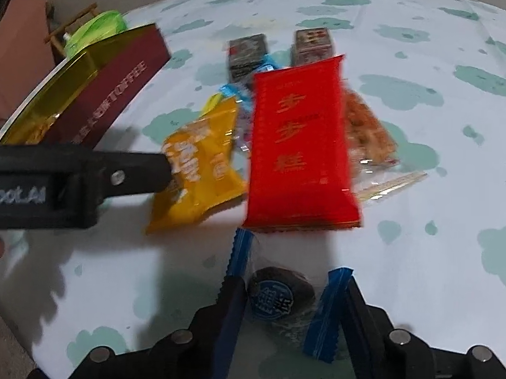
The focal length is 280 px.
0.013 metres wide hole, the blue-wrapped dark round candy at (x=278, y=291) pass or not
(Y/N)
N.
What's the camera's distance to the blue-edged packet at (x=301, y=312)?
Close to 10.7 centimetres.
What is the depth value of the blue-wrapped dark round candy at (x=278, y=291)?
Approximately 10.4 centimetres.
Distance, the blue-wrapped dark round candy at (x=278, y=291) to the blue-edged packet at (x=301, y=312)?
Just about 1.3 centimetres.
